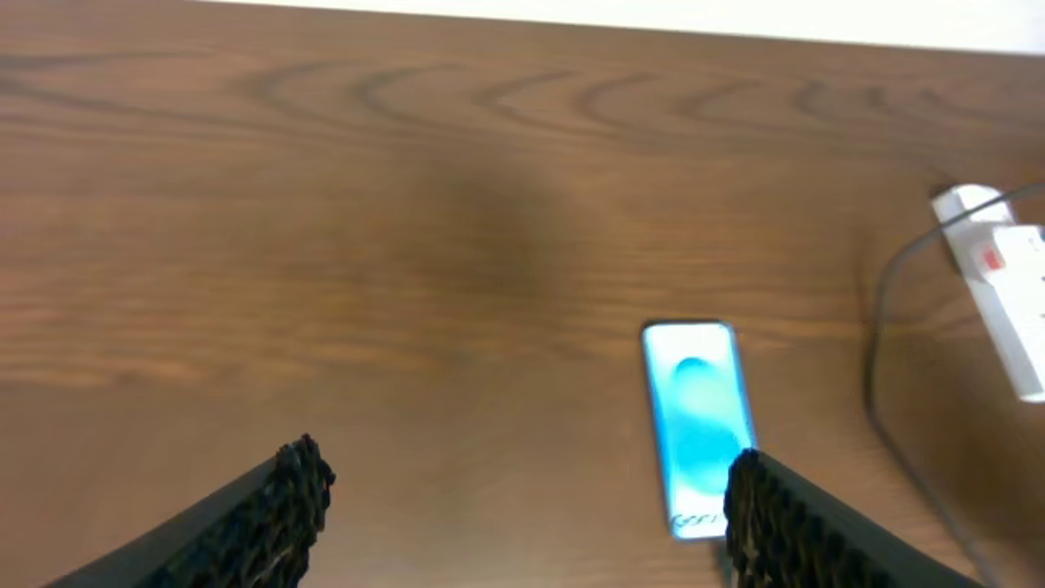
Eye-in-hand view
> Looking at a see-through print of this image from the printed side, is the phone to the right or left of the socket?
left
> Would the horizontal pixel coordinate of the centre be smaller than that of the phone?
yes
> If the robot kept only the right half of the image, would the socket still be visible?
yes
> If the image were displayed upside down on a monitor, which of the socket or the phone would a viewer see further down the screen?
the socket
